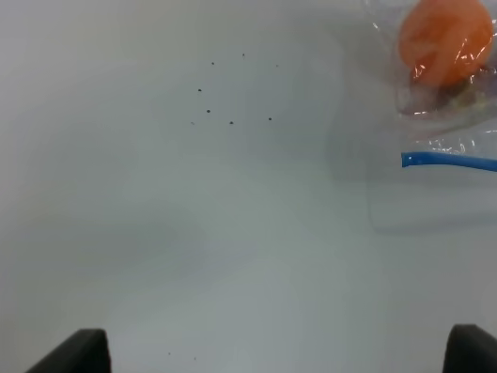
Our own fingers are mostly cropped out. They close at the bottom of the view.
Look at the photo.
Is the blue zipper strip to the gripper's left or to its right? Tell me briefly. The blue zipper strip? right.
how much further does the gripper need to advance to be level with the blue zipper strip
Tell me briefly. Still 14.1in.
